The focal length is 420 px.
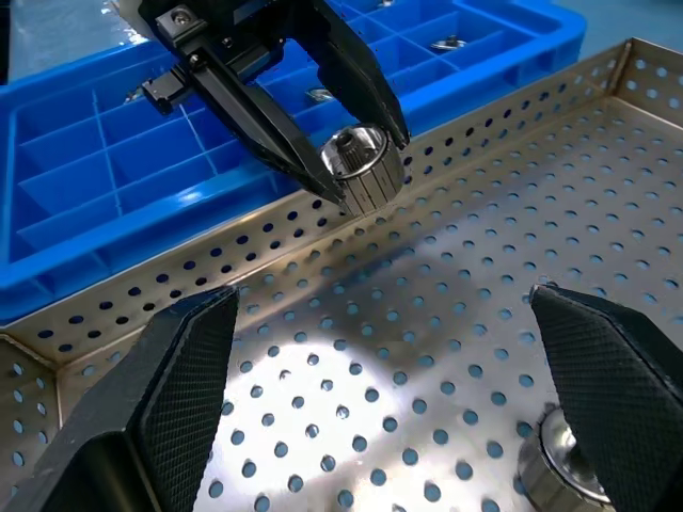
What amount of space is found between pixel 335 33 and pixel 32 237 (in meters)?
0.206

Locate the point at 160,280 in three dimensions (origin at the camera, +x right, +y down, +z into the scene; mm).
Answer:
(-92, 11, 222)

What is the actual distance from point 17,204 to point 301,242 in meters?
0.177

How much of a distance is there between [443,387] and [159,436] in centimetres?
15.2

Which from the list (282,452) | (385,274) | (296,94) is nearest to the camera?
(282,452)

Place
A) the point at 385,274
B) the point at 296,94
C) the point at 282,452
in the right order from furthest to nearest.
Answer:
the point at 296,94, the point at 385,274, the point at 282,452

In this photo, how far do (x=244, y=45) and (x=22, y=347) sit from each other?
17.7 centimetres

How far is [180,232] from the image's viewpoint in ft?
0.705

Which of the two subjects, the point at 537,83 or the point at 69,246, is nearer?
the point at 69,246

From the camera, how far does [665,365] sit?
64mm

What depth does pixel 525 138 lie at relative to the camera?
287mm

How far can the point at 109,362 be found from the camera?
0.224 m

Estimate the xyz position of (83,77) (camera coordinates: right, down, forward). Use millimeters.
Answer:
(-204, -148, 340)

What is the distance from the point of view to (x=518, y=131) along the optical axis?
28.2cm

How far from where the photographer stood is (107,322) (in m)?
0.220

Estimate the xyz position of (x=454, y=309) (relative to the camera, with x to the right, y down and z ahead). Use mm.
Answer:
(60, 26, 215)

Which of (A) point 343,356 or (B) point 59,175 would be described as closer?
(A) point 343,356

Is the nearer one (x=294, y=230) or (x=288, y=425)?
(x=288, y=425)

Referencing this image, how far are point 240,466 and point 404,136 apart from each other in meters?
0.159

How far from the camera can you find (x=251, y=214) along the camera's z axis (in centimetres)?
22.1

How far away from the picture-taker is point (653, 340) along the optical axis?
0.070m

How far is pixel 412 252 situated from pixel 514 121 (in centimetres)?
11.8

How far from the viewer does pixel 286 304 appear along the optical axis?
0.231 m
